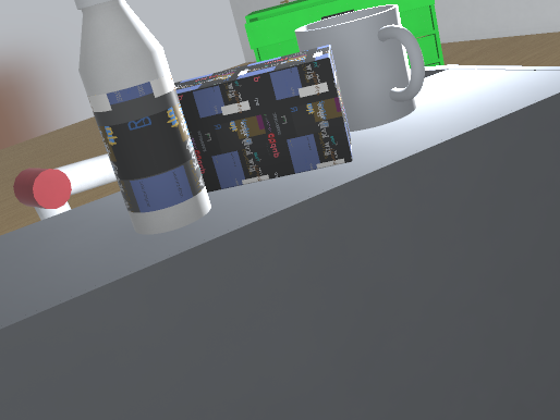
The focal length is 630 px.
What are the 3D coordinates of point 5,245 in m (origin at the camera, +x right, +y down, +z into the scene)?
(-0.194, 0.025, 0.448)

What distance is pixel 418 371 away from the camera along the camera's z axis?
0.45 metres

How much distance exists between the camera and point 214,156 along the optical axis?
0.43 metres

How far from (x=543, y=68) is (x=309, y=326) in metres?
0.31

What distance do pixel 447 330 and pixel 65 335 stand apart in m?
0.26

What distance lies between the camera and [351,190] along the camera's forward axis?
0.40 meters

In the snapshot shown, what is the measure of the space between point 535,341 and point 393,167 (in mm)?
207

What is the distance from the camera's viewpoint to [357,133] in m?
0.49

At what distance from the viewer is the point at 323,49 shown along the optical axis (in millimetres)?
447

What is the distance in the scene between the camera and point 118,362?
0.35 m

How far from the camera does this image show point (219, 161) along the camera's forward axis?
1.428 ft

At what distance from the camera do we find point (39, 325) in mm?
326

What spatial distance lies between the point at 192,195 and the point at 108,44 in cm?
10.2

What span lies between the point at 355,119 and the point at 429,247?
0.403ft

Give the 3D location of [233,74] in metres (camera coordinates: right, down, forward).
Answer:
(-0.033, -0.095, 0.442)

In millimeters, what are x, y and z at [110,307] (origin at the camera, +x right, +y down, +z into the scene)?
(-91, 52, 341)

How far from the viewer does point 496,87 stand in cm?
51.6
